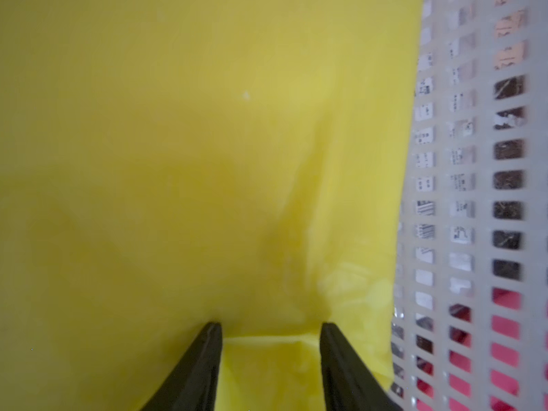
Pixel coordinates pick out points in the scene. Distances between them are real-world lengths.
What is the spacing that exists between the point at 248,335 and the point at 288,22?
0.379 feet

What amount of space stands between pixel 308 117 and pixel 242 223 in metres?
0.048

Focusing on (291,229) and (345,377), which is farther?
(291,229)

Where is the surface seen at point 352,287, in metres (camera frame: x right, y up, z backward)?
(0.036, -0.035, -0.105)

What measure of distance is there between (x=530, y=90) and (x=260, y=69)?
8.4cm

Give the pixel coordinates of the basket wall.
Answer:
(482, 213)

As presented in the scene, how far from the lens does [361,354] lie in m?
0.108

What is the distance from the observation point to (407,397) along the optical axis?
112 mm

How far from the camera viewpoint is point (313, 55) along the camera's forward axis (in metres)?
0.083

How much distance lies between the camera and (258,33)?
0.080 m

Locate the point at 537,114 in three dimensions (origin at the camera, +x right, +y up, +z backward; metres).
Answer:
(0.078, 0.025, -0.068)

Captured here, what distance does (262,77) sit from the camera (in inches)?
3.24

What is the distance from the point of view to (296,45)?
0.082 metres

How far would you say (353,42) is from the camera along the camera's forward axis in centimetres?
8.5

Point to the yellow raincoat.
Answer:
[162,160]

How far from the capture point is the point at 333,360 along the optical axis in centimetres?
7.9

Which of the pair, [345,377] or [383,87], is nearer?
[345,377]

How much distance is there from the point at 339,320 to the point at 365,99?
90mm
